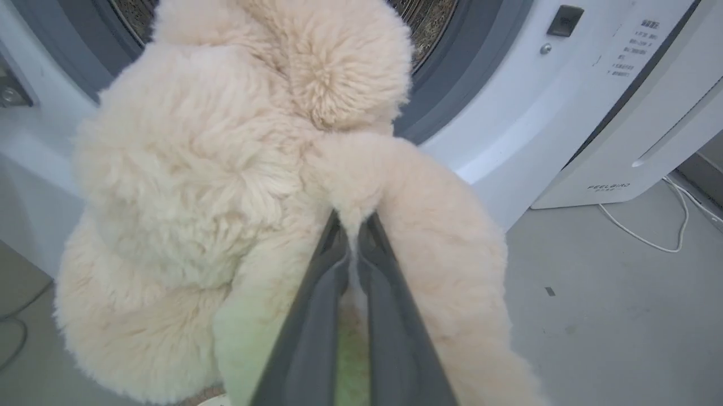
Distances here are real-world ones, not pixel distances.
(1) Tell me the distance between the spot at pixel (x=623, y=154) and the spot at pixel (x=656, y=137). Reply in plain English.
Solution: Measured point to point, the spot at pixel (x=623, y=154) and the spot at pixel (x=656, y=137) are 0.065 m apart.
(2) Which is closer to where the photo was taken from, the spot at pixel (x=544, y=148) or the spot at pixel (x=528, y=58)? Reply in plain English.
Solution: Of the spot at pixel (x=544, y=148) and the spot at pixel (x=528, y=58), nearest the camera position is the spot at pixel (x=528, y=58).
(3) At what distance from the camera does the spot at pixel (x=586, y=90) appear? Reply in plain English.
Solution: The spot at pixel (x=586, y=90) is at a depth of 0.236 m.
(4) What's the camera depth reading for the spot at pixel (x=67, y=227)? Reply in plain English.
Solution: Measured from the camera, the spot at pixel (x=67, y=227) is 0.261 m away.
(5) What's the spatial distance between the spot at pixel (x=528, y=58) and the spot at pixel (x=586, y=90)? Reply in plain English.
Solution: The distance from the spot at pixel (x=528, y=58) to the spot at pixel (x=586, y=90) is 0.063 m.
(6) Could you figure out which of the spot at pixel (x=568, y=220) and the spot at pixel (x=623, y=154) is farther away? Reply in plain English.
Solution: Seen from the camera, of the spot at pixel (x=568, y=220) and the spot at pixel (x=623, y=154) the further one is the spot at pixel (x=568, y=220).
